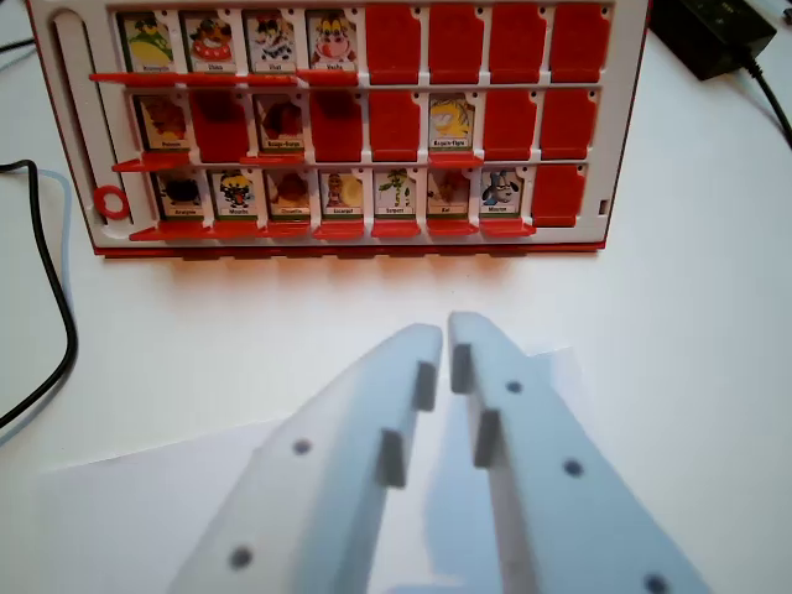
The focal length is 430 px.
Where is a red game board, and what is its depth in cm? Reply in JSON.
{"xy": [334, 124], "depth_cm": 23.1}
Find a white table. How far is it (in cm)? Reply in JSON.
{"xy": [693, 309], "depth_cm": 25.5}
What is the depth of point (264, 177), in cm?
24.5
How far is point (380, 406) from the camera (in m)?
0.077
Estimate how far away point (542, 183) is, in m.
0.247
